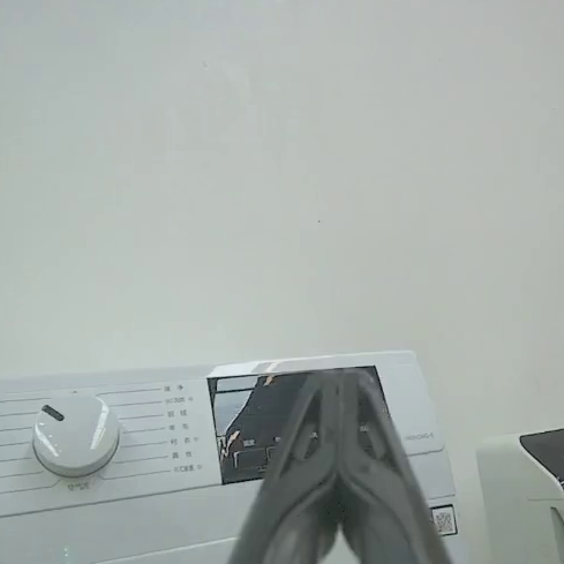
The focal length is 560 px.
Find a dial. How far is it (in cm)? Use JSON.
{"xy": [75, 435], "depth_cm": 40.4}
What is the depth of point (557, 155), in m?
1.230
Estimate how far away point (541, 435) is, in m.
0.825
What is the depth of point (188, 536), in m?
0.409
